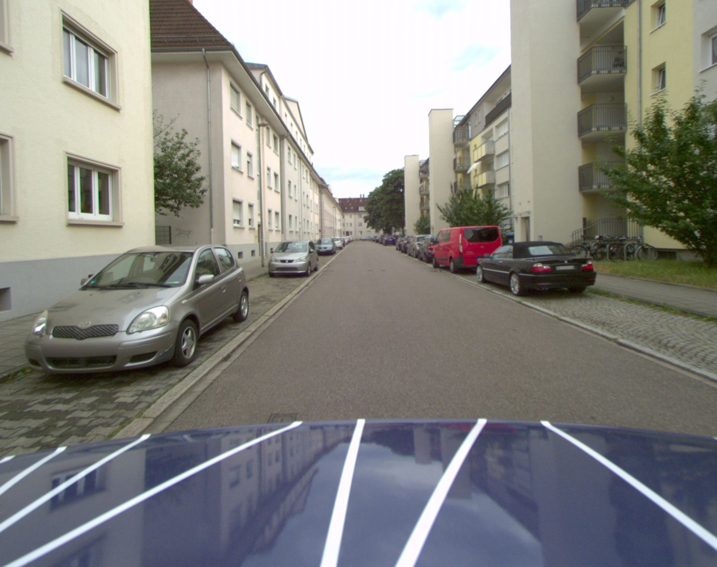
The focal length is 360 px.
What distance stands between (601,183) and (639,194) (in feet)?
34.5

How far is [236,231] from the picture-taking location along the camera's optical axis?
18.7 meters

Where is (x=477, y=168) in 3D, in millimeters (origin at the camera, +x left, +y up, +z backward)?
(-13108, 12640, -38193)

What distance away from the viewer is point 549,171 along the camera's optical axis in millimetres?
17703

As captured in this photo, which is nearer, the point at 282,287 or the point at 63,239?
the point at 63,239

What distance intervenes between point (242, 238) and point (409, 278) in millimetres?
10519

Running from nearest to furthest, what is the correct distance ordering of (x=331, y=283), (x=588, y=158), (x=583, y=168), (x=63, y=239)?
(x=63, y=239) → (x=331, y=283) → (x=583, y=168) → (x=588, y=158)

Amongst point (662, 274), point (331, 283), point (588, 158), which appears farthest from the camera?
point (588, 158)

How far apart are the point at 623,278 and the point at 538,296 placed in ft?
11.3

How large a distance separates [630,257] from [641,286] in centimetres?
525

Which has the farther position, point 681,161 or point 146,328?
point 681,161

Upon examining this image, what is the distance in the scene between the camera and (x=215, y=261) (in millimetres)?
5981

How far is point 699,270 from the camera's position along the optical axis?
10.8 m

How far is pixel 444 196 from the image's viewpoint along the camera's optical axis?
136 ft

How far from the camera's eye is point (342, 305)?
348 inches

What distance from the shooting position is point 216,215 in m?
17.1

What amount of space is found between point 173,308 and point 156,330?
1.16ft

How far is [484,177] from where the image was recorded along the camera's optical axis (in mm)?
33547

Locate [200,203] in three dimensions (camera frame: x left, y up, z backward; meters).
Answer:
(7.09, 3.59, -15.82)

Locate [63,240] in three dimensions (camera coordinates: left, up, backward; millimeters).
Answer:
(6314, 927, -7678)

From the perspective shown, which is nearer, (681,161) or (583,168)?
(681,161)

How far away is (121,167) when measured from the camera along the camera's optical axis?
9297mm

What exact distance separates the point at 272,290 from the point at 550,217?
14637 mm
